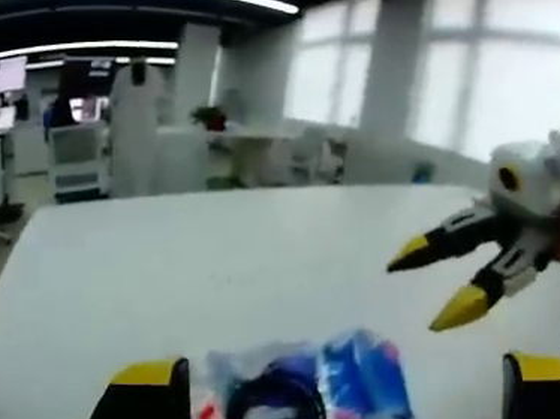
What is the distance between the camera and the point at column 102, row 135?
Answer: 2.199m
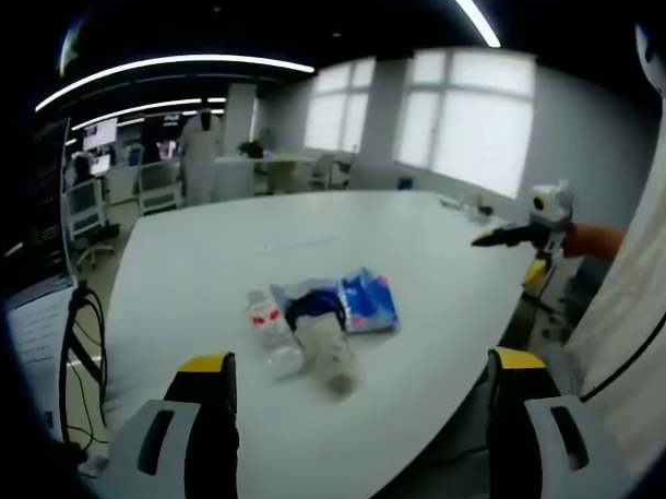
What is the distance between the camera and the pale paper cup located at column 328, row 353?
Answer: 0.281m
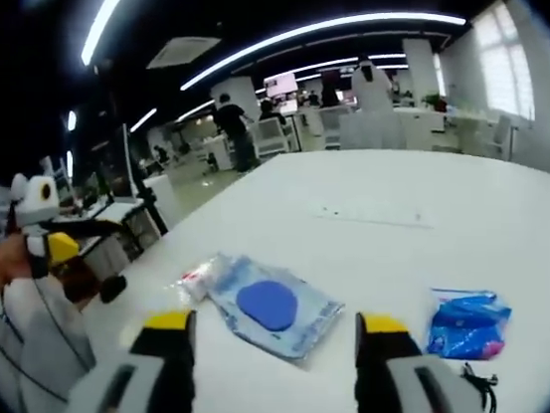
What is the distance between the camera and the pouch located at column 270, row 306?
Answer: 0.284m
